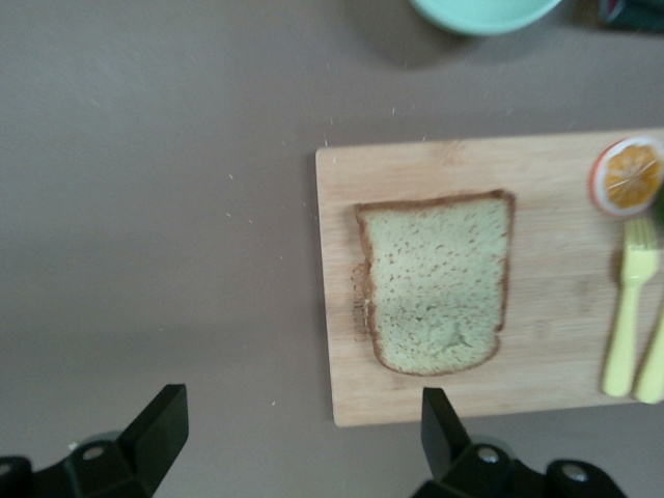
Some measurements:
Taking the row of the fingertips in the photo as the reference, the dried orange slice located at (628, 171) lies above it.
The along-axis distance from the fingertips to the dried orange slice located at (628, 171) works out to 140 mm.
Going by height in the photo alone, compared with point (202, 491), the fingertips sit higher.
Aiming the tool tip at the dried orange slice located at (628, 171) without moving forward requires 228 mm right and 102 mm up.
